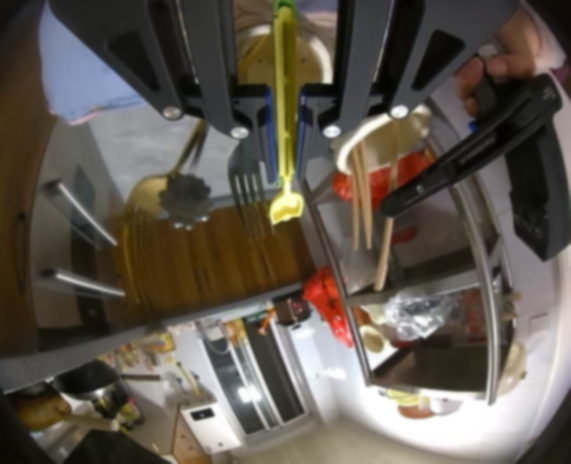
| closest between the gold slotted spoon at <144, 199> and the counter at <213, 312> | The gold slotted spoon |
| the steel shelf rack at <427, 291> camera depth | 46 centimeters |
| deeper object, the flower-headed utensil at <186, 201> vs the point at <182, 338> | The point at <182, 338> |
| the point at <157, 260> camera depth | 121 centimeters |
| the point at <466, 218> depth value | 36 centimeters |
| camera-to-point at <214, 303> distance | 127 centimeters |
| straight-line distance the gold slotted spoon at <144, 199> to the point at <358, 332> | 87 centimeters |
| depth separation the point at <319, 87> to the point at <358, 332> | 69 centimeters |
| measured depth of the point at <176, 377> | 137 centimeters |
